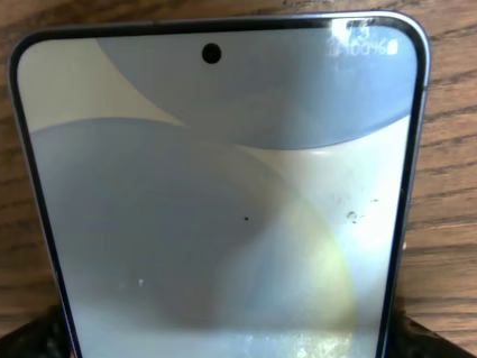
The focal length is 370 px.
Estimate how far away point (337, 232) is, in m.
0.077
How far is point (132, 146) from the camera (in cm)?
7.0
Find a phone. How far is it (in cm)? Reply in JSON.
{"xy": [220, 130], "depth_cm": 6.9}
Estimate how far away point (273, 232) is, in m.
0.077
